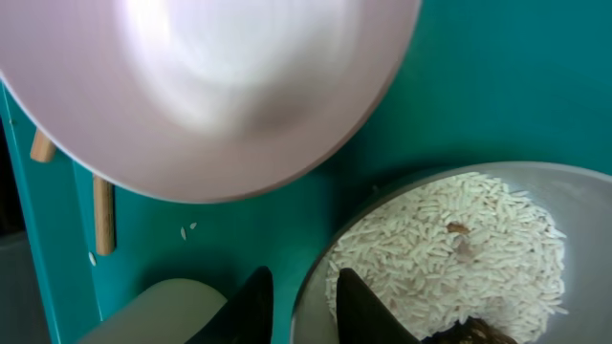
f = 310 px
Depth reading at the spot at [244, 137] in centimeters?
12.3

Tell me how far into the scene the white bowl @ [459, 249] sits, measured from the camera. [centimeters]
11.8

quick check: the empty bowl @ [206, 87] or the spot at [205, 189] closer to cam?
spot at [205, 189]

